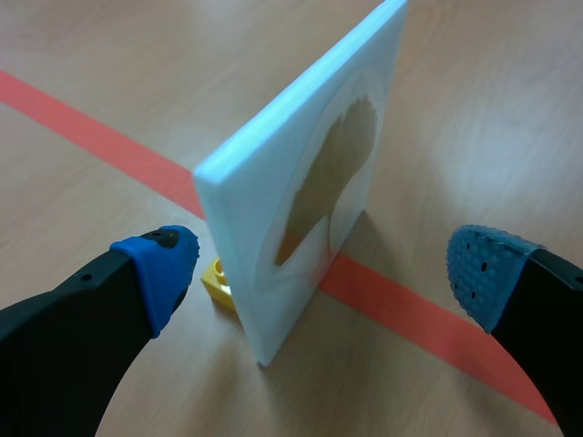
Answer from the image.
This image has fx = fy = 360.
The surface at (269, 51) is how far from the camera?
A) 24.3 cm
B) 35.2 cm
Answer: A
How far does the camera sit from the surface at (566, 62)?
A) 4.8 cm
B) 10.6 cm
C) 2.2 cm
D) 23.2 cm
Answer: D
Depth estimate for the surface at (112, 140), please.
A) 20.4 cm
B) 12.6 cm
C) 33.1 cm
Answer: A
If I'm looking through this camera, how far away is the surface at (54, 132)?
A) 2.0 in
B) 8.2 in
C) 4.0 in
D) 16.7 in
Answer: B
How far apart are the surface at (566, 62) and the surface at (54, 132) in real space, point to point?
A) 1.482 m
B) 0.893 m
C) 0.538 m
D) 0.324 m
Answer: D
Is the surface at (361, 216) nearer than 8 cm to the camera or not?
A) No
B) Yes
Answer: A
